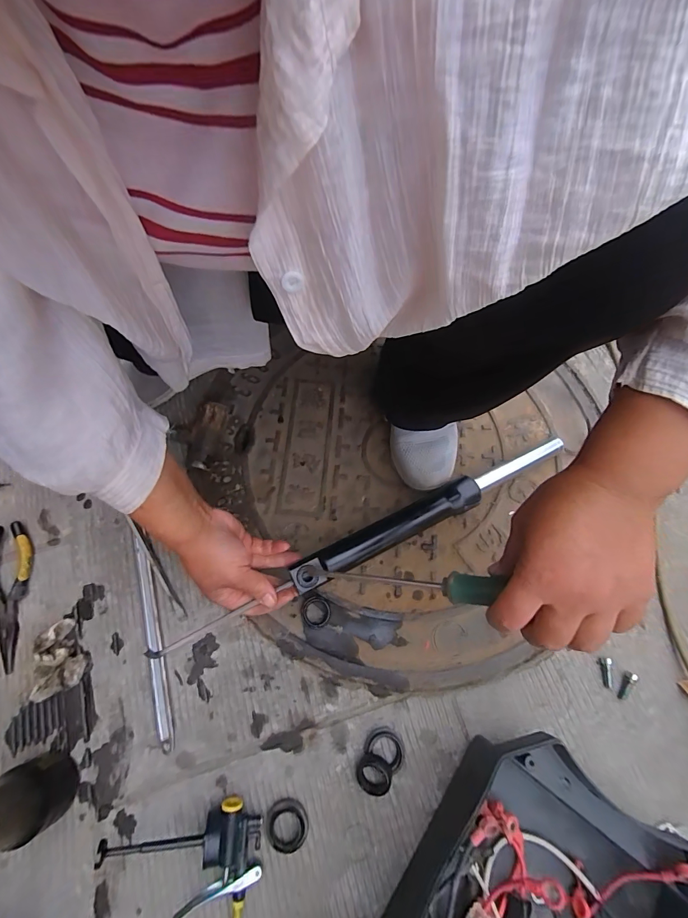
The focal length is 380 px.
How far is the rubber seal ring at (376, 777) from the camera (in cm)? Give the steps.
Edge pixels: (374, 752), (374, 797)
Actual size ≈ 4.6 cm
Size in the image = 797 - 752 = 45 px
Depth = focal length * actual size / size in the image = 380 * 4.6 / 45 = 38.8 cm
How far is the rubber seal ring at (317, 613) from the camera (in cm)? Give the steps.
Edge pixels: (315, 594), (315, 629)
Actual size ≈ 4.3 cm
Size in the image = 629 - 594 = 35 px
Depth = focal length * actual size / size in the image = 380 * 4.3 / 35 = 46.7 cm
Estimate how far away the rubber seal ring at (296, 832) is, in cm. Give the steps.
Edge pixels: (287, 797), (287, 854)
Actual size ≈ 5.8 cm
Size in the image = 854 - 797 = 57 px
Depth = focal length * actual size / size in the image = 380 * 5.8 / 57 = 38.7 cm
